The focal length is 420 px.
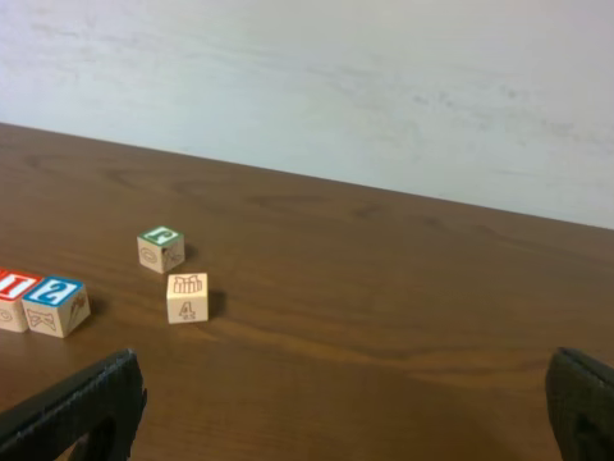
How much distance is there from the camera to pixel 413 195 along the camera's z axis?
0.609 metres

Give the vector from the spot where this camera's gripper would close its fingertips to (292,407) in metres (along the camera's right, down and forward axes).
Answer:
(-0.016, 0.086, 0.189)

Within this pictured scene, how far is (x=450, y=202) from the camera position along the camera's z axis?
600mm

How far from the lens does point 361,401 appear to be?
0.958 feet

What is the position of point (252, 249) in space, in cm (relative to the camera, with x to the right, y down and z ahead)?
(-5.6, 1.9, 44.3)

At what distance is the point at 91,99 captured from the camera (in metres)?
0.660

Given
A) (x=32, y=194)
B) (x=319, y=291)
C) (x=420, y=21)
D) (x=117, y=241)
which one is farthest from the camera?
(x=420, y=21)

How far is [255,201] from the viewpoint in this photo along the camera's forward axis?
0.537m

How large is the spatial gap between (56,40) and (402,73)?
0.506m

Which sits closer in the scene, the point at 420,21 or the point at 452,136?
the point at 420,21

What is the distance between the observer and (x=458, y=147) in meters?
0.591

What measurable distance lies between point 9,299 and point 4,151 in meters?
0.374

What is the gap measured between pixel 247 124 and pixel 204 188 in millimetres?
140

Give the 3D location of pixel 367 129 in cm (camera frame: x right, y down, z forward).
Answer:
(9.0, -14.7, 60.3)

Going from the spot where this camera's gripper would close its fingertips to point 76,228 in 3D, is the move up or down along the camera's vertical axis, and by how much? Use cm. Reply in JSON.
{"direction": "up", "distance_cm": 3.6}

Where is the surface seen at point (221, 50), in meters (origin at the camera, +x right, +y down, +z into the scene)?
(-0.119, -0.254, 0.593)

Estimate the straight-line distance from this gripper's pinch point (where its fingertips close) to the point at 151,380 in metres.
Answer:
0.237

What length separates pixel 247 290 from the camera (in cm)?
38.4

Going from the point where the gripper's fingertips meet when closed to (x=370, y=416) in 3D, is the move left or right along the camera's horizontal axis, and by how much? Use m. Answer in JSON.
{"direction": "right", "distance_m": 0.037}

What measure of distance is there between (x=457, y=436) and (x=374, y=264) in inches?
7.78

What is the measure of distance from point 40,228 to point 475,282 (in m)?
0.451

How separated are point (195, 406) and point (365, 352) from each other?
133 mm

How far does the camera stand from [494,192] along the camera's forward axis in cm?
61.0

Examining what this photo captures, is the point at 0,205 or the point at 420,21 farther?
the point at 420,21

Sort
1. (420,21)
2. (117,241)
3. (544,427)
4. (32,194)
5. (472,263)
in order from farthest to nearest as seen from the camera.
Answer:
(420,21) > (32,194) > (472,263) > (117,241) > (544,427)

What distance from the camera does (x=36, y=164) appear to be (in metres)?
0.560

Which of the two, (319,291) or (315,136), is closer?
(319,291)
